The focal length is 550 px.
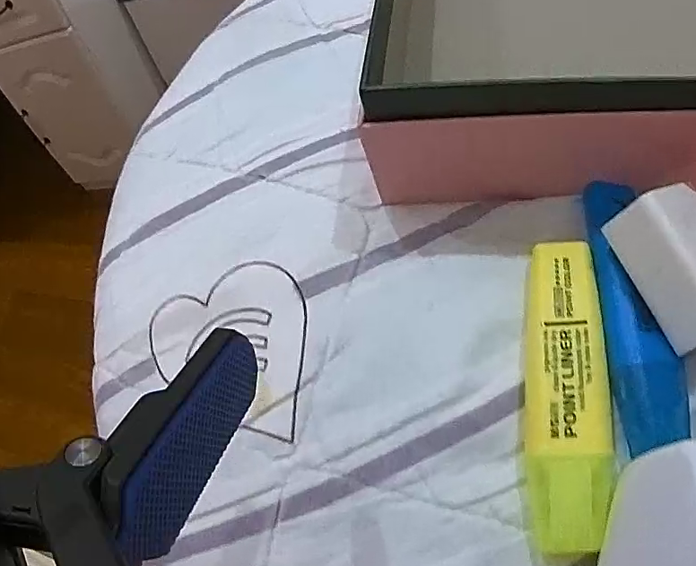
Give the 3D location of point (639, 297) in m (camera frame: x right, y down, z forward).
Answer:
(0.092, 0.007, 0.159)

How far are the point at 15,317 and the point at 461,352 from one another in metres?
1.33

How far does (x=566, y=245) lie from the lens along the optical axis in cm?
17.6

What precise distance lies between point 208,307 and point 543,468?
0.13 m

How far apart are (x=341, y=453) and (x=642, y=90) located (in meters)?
0.15

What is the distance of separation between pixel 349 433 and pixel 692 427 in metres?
0.11

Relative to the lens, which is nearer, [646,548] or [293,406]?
[646,548]

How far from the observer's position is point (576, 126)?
0.16 metres

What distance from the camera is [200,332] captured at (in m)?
0.20

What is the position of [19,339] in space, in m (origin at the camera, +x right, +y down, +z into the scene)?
(-0.799, 0.172, 1.161)

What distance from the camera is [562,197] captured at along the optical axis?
0.19 meters

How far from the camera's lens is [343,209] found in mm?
215

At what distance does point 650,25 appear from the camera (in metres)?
0.22

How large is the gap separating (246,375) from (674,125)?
15.1cm

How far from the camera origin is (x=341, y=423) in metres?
0.18

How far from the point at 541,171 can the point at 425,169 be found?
42mm

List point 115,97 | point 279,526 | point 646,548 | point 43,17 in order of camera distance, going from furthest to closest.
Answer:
point 115,97 → point 43,17 → point 279,526 → point 646,548

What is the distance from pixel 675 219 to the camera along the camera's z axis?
0.476 ft

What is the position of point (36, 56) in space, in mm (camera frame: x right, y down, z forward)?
(-620, -378, 870)

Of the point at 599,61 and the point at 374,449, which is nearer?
the point at 374,449

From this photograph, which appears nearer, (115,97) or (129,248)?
(129,248)

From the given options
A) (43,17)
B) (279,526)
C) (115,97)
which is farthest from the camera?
(115,97)

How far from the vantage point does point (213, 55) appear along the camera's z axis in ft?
0.92
